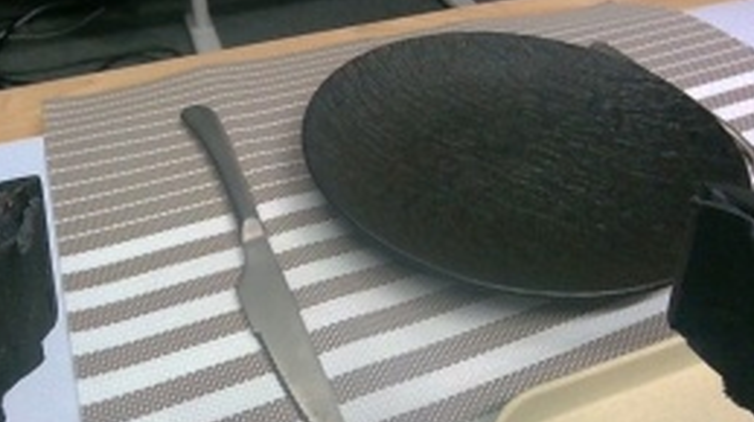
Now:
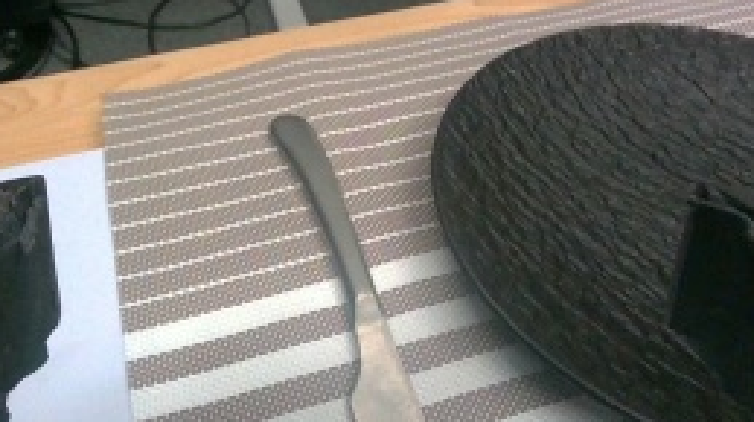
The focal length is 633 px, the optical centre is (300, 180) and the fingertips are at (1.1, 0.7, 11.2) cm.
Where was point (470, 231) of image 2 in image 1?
[332, 172]
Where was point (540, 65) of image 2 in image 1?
[391, 61]
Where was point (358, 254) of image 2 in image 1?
[247, 196]
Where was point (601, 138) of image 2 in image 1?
[435, 110]
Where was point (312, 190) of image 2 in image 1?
[214, 156]
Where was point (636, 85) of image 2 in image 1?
[463, 74]
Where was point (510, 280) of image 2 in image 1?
[362, 202]
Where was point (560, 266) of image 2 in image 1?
[399, 192]
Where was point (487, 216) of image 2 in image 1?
[345, 162]
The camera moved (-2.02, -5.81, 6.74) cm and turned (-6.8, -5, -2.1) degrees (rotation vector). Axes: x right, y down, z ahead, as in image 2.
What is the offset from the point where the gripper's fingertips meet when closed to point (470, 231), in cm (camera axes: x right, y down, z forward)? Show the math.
Match in image 1: (332, 172)
Lens distortion: small
With the camera's turn undone = (332, 172) rotated by (6.8, 5, 2.1) degrees = (390, 98)
Parallax in y = 98 - 231 = -133 px
Pixels from centre = 98 - 180 = -82 px
Depth = (focal length * move down - pixels from centre * move ahead) / parallax = (633 * (-5.81) - (-82) * 6.74) / (-133) = (-3677.73 - (-552.68)) / (-133) = -3125.05 / (-133) = 23.5 cm
Right of the camera = (x - centre x) * depth / focal length = (470 - 300) * 23.5 / 633 = 6.3 cm
Down from the camera = (y - centre y) * depth / focal length = (231 - 180) * 23.5 / 633 = 1.9 cm
Offset = (right, down, depth) - fingertips = (6.3, 1.9, 23.5) - (1.1, 0.7, 11.2) = (5.2, 1.2, 12.3) cm
Is that point where the fingertips would close? no
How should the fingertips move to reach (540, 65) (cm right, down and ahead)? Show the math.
Match in image 1: (391, 61)
Lens distortion: small
With the camera's turn undone = (391, 61) rotated by (6.8, 5, 2.1) degrees = (458, -17)
Parallax in x = 458 - 540 = -82 px
Pixels from centre = 458 - 300 = 158 px
Depth = (focal length * move right - pixels from centre * move ahead) / parallax = (633 * (-2.02) - 158 * 6.74) / (-82) = (-1278.66 - 1064.92) / (-82) = -2343.58 / (-82) = 28.6 cm
Right of the camera = (x - centre x) * depth / focal length = (540 - 300) * 28.6 / 633 = 10.8 cm
Down from the camera = (y - centre y) * depth / focal length = (65 - 180) * 28.6 / 633 = -5.2 cm
Offset = (right, down, depth) - fingertips = (10.8, -5.2, 28.6) - (1.1, 0.7, 11.2) = (9.7, -5.9, 17.4) cm
Is that point where the fingertips would close? no
